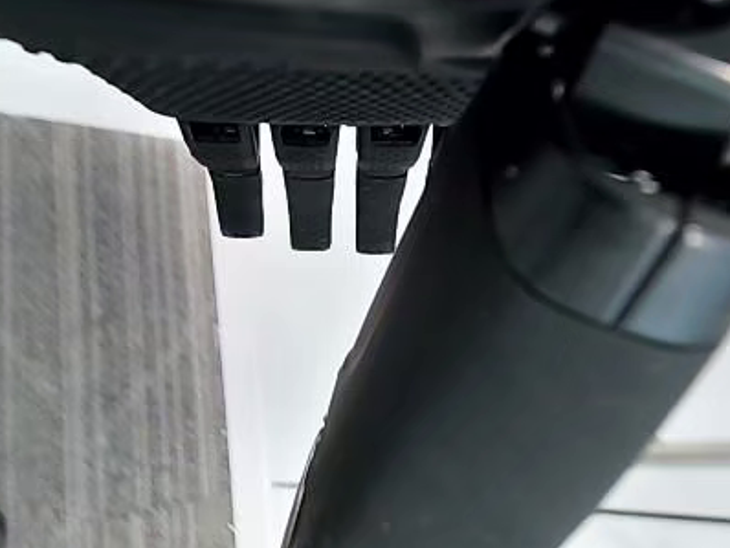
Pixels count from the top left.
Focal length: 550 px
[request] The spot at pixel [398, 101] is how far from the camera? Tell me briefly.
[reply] The camera is 74 mm from the spot at pixel [398, 101].
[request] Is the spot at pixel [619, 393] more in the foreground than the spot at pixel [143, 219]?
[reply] yes
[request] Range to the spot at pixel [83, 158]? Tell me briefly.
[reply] About 598 mm from the camera.
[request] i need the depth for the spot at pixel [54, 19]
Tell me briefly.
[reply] Looks like 50 mm.
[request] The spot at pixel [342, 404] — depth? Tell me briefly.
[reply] The spot at pixel [342, 404] sits about 63 mm away.
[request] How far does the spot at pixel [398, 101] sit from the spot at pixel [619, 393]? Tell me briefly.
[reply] Around 45 mm.
